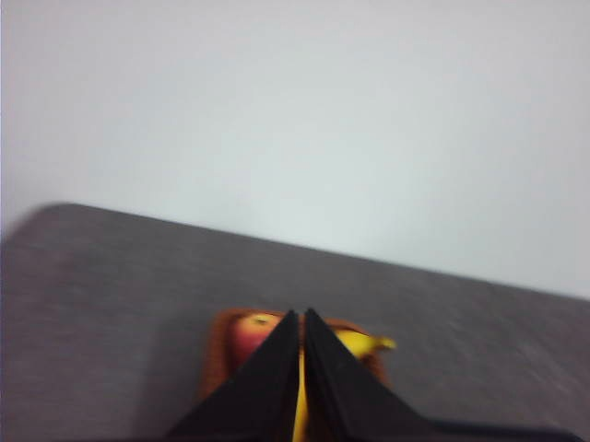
| dist the basket at pixel column 217, row 354 to the point at column 64, row 111 | 0.456m |
| camera range to the basket at pixel column 217, row 354 | 0.443m |
| distance from camera to the point at column 4, row 283 | 0.525m |
